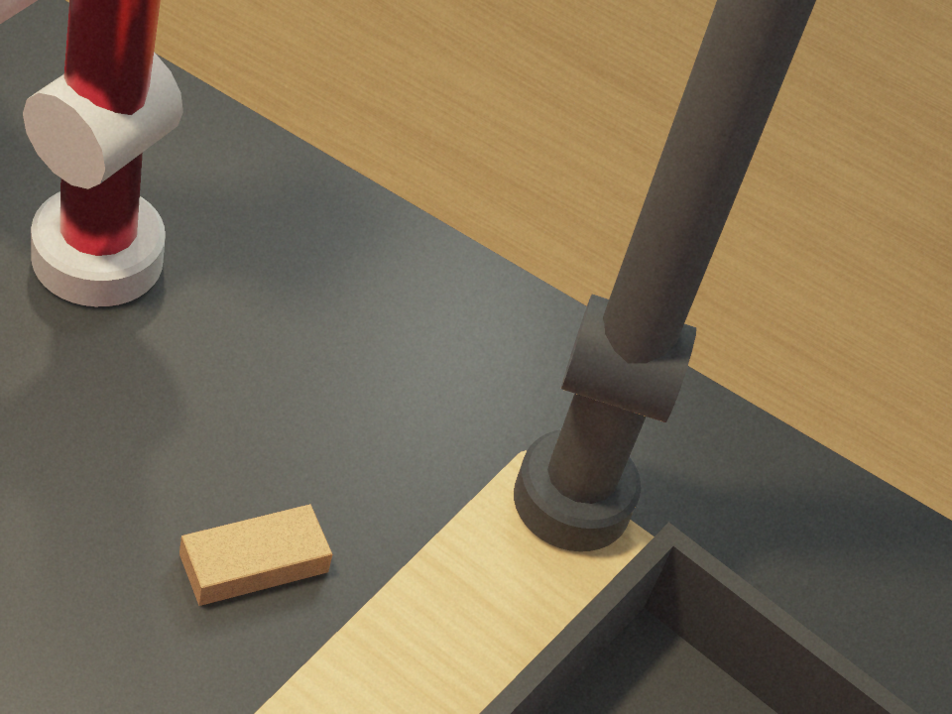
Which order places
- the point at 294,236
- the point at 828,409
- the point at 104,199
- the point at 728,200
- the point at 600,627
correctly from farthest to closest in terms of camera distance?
the point at 828,409, the point at 294,236, the point at 104,199, the point at 600,627, the point at 728,200

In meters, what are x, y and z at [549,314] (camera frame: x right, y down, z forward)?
(0.054, -0.031, 1.334)

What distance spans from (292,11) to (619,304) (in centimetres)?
190.3

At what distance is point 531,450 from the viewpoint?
1.207 m

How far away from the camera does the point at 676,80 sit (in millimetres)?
2924

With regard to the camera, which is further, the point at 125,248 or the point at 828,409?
the point at 828,409

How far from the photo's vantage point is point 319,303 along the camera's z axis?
4.262 feet

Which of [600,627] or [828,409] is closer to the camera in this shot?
[600,627]

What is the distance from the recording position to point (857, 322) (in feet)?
8.705

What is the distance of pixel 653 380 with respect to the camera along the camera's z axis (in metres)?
1.081

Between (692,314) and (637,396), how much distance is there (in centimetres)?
153.2

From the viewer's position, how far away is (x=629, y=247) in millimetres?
1043

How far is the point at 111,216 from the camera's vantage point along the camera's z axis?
3.993 feet

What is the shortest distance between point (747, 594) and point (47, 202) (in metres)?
0.546

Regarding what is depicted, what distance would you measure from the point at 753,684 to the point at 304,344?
15.08 inches

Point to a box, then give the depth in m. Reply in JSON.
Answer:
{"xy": [255, 554], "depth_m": 1.130}

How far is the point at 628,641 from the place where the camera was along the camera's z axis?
1.163 metres

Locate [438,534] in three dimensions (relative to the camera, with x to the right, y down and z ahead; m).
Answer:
(-0.024, 0.115, 1.192)
